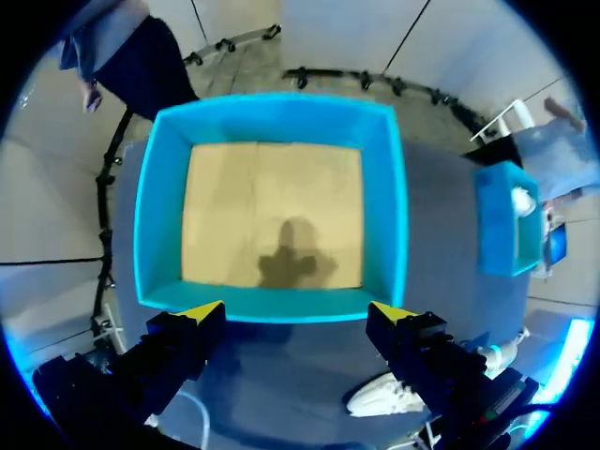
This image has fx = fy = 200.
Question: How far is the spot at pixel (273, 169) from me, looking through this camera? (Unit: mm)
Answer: Roughly 363 millimetres.

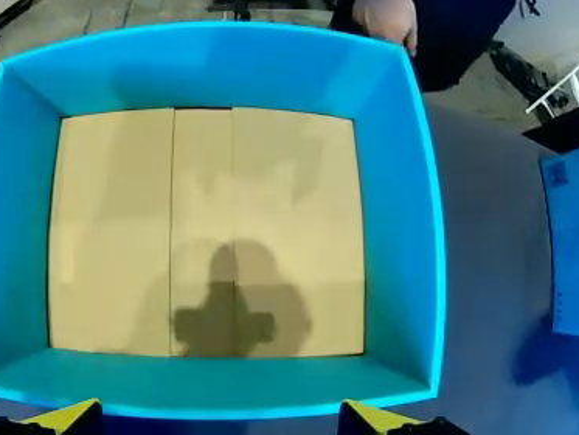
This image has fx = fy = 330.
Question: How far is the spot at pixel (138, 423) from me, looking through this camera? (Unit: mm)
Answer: Roughly 279 millimetres.

